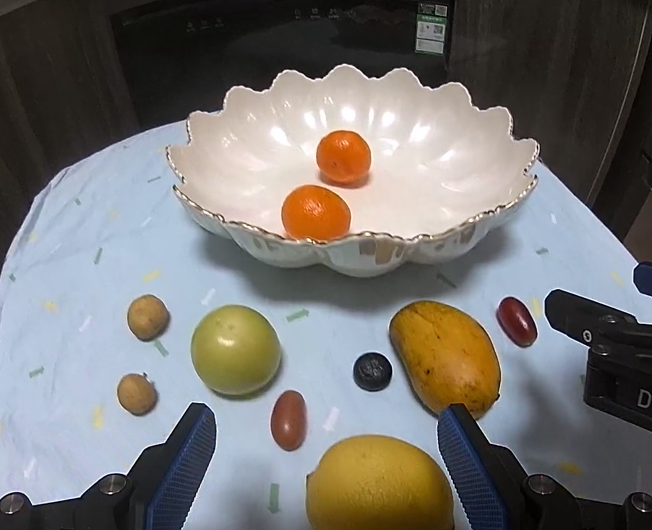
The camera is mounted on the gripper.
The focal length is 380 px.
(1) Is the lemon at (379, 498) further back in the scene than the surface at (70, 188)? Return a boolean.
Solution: False
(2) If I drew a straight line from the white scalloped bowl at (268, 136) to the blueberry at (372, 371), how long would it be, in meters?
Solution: ~0.252 m
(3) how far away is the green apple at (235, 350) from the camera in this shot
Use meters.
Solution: ~0.175 m
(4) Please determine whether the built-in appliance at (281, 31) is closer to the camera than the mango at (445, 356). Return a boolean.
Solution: False
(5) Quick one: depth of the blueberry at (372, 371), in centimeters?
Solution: ~19.3 cm
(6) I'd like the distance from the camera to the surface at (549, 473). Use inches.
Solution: ~5.9 in
